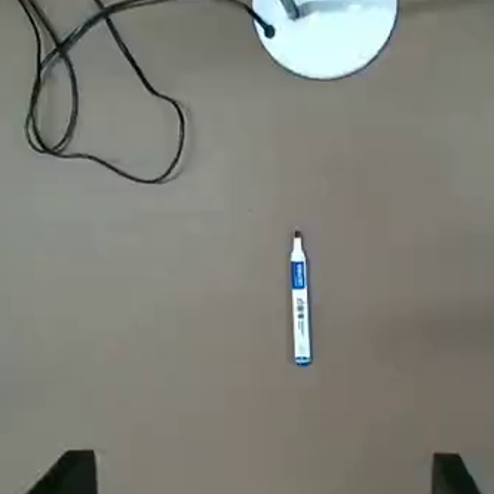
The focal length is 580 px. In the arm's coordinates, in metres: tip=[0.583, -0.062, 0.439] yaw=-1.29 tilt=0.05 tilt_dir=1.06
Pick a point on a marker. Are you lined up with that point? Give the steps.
Marker: at (297, 263)
Spot straight below the gripper: (312, 286)
Gap right in the picture ≈ -0.015 m
Gap up in the picture ≈ 0.023 m
Picture right, in the arm's axes = (cos(yaw), sin(yaw)) = (cos(-1.29), sin(-1.29)) = (0.277, -0.961)
Picture up, in the arm's axes = (-sin(yaw), cos(yaw)) = (0.961, 0.277)
Move = gap right × picture right + gap up × picture up = -0.015 × (0.277, -0.961) + 0.023 × (0.961, 0.277) = (0.018, 0.021) m
New position = tip + move = (0.583, -0.062) + (0.018, 0.021) = (0.601, -0.041) m
Distance to move = √(0.018² + 0.021²) = 0.028 m
Lined up (within 0.02 m)? 0.028 ≥ 0.02, so no
